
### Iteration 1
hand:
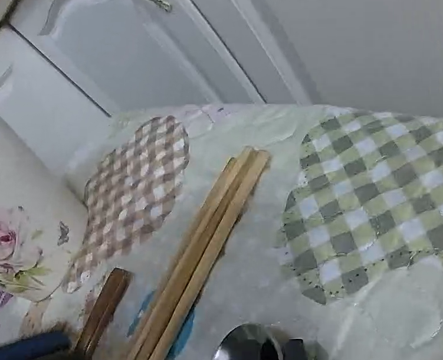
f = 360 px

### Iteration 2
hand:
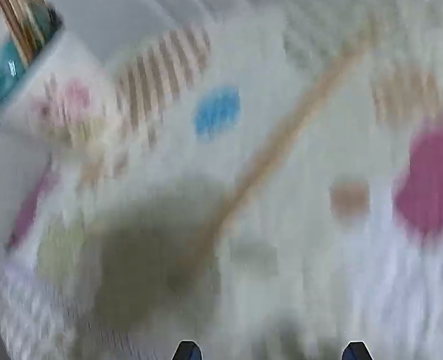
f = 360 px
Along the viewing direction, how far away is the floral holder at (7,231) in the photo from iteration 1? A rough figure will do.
203 millimeters, roughly.
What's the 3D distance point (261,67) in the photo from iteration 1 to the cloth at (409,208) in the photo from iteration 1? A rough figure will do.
Roughly 398 millimeters.
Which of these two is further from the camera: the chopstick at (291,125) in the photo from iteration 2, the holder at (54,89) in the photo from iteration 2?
The holder, by depth.
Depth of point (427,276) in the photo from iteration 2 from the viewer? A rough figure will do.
That's 135 millimeters.
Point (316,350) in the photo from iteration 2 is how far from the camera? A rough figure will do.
Close to 146 millimeters.
